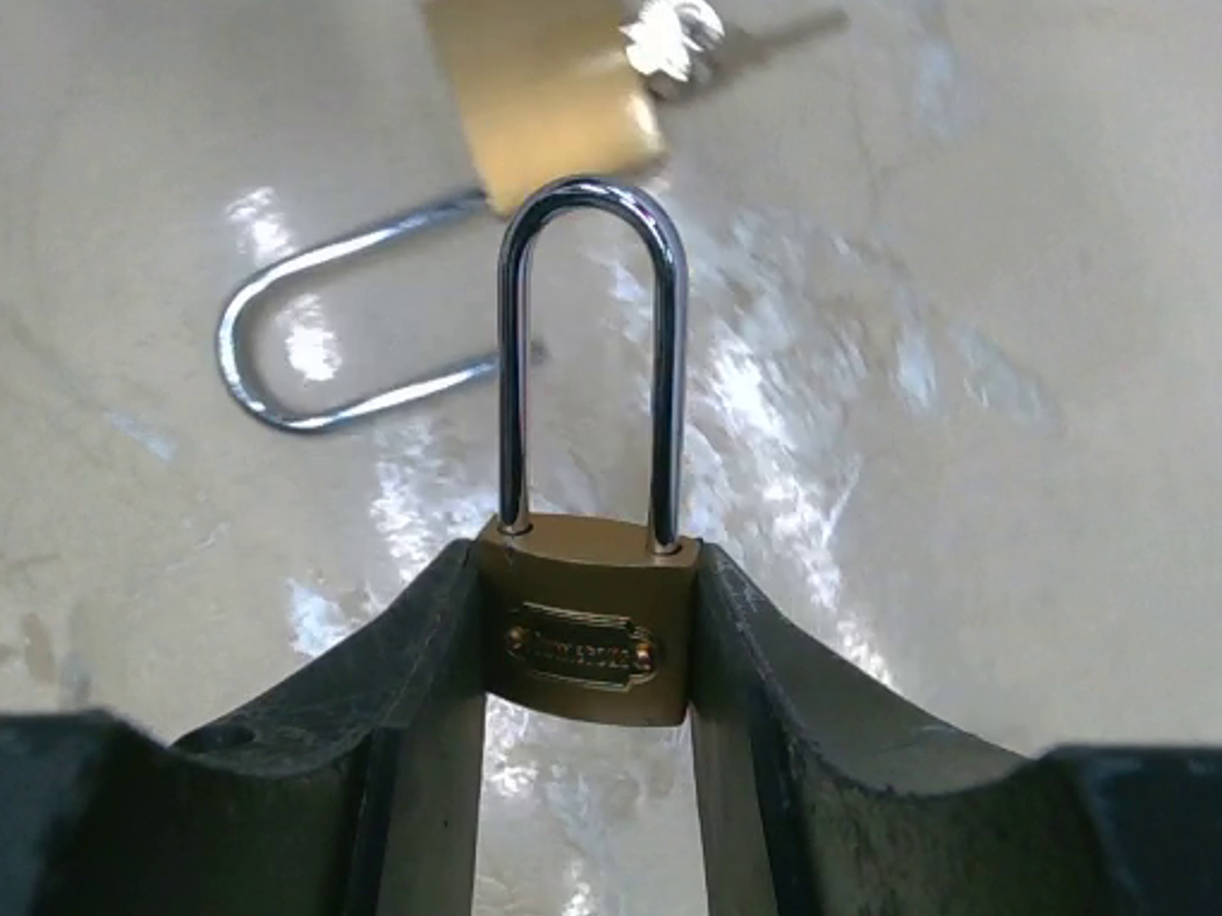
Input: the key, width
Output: ~0.02m
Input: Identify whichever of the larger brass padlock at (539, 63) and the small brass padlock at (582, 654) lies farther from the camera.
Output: The larger brass padlock
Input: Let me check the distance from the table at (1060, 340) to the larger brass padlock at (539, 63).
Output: ~0.15m
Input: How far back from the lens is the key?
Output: ~0.23m
